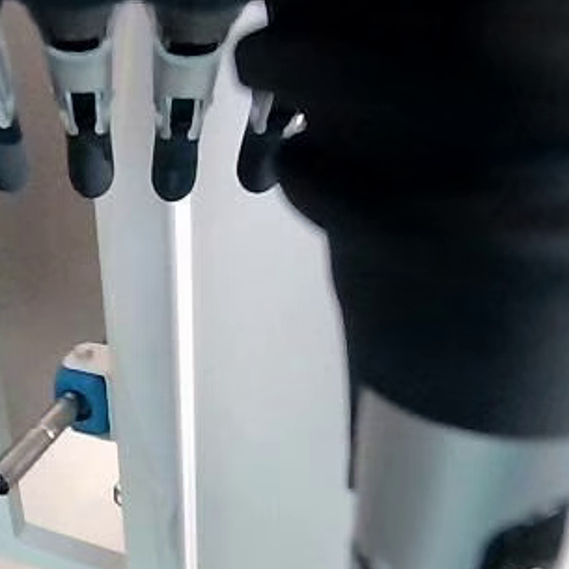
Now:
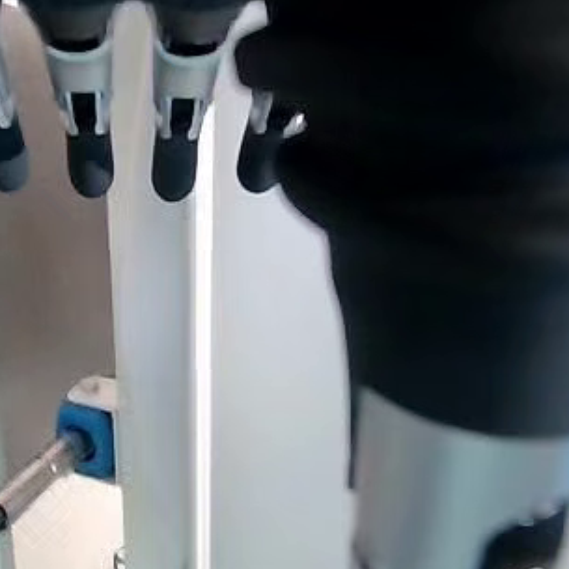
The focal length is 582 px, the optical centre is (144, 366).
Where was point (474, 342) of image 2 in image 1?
on the gripper
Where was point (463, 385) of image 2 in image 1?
on the gripper
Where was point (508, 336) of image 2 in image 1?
on the gripper
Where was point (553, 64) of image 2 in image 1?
on the gripper
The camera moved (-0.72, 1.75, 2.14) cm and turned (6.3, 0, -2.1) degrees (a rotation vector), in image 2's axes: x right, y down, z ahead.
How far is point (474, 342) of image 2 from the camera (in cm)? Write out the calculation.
In image 1: it moves with the camera, so can't triangulate
Estimated depth ~ 5.1 cm
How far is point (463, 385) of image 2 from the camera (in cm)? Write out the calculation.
In image 1: it moves with the camera, so can't triangulate
Estimated depth ~ 5.5 cm
